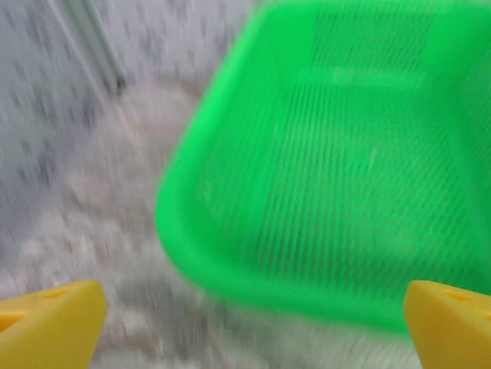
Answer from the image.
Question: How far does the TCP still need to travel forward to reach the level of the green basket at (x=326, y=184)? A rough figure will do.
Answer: ~19 centimetres.

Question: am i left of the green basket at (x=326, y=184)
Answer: Yes.

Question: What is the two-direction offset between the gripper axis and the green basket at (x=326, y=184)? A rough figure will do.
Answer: Right by 7 centimetres, then down by 5 centimetres.

